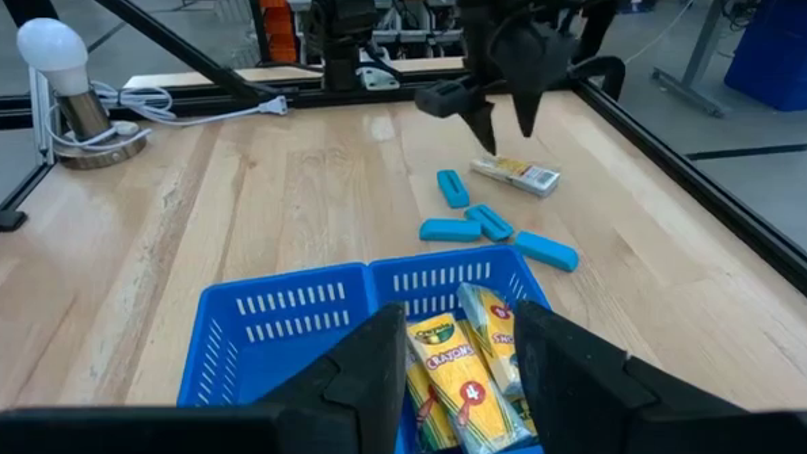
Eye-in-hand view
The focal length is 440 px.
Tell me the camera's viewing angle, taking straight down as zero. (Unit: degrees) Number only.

52

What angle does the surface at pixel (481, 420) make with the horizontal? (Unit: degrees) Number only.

7

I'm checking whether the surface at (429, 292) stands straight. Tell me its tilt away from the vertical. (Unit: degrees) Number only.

10

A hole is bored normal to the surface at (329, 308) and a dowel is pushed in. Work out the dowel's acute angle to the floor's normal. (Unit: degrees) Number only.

83

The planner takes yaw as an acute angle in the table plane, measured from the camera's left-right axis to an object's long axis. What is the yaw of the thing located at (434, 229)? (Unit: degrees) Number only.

7

